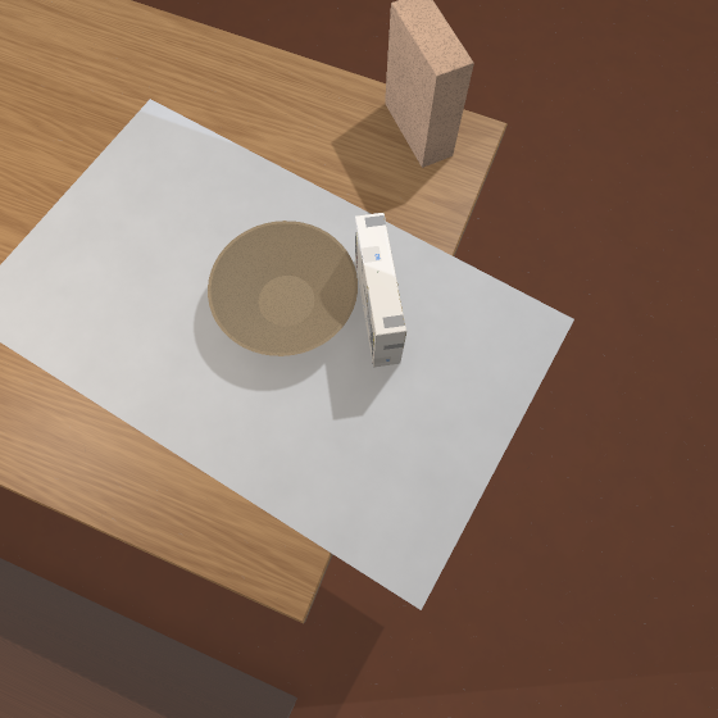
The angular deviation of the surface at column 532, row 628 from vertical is 90 deg.
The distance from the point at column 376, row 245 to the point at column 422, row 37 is 24.4cm.
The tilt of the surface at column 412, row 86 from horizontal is 90 deg.
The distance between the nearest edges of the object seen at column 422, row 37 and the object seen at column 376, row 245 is 14.6cm.
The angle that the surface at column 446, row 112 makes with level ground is 90 deg.
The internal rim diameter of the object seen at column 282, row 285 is 16.6cm.
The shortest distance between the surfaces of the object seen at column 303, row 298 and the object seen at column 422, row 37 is 17.5cm.
